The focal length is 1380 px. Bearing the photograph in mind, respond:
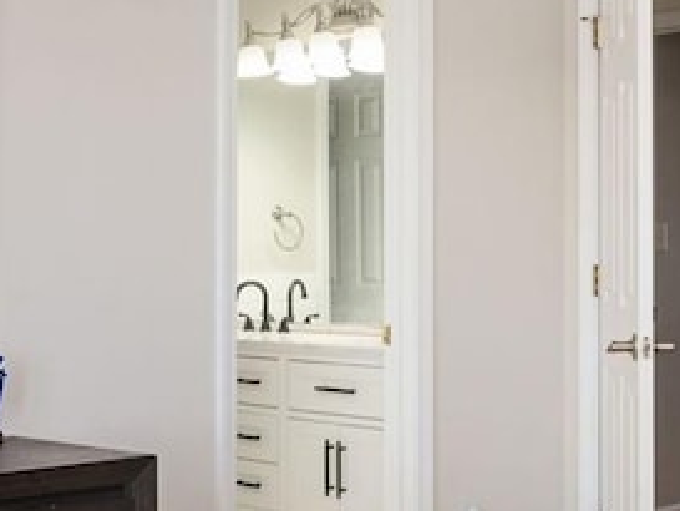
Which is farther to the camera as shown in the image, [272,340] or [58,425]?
[272,340]

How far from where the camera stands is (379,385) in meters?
4.25

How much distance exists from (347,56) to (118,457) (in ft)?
8.70

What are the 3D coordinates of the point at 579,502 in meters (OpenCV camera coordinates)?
(0.75, 0.77, 4.33)

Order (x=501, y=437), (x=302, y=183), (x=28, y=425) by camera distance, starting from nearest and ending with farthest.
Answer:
(x=28, y=425) < (x=501, y=437) < (x=302, y=183)

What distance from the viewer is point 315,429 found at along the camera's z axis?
4.47 m

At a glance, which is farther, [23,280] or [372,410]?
[372,410]

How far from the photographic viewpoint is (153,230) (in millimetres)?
3320

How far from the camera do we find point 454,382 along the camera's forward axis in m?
4.07

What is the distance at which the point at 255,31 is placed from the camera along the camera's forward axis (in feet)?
17.7

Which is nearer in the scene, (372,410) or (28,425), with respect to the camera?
(28,425)

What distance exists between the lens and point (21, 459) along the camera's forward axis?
266 cm

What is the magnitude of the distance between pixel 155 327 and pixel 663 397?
3305 mm

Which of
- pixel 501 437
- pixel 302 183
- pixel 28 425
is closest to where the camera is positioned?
pixel 28 425

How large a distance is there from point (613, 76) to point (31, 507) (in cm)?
225

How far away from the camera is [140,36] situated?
10.8 ft

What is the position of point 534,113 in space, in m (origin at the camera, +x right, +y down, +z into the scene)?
(0.61, -0.44, 4.30)

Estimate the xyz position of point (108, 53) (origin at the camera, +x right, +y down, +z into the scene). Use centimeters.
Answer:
(-54, -47, 324)

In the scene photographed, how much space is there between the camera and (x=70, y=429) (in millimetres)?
3143

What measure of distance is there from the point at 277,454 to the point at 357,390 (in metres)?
0.47

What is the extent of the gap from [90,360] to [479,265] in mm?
1379

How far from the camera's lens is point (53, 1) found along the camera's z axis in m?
3.14

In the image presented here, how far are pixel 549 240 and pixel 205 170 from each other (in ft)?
4.44
